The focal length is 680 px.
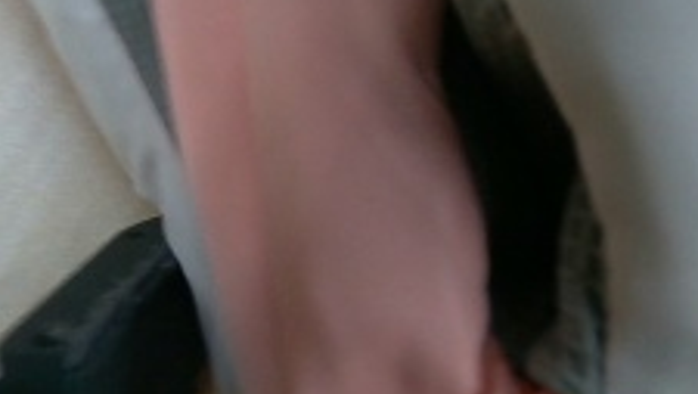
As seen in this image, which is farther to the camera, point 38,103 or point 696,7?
point 38,103

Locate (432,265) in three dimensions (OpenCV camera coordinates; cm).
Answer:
(0.8, 0.6, 6.2)

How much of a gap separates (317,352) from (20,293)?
0.06m

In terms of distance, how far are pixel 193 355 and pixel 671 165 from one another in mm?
60

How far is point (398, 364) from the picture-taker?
2.49 inches

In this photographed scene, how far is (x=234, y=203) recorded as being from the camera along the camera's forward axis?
70 mm

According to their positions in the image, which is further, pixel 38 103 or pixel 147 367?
pixel 38 103

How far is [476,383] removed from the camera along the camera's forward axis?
62mm

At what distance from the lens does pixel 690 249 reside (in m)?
0.05

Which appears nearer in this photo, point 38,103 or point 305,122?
point 305,122

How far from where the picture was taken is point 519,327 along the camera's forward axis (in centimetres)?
6.5

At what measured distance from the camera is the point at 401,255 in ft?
0.21

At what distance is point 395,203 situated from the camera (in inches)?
2.46

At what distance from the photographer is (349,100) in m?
0.06

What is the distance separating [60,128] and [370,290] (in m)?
0.07

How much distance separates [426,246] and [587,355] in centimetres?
1.8

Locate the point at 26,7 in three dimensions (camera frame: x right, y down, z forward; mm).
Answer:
(-50, -29, 109)
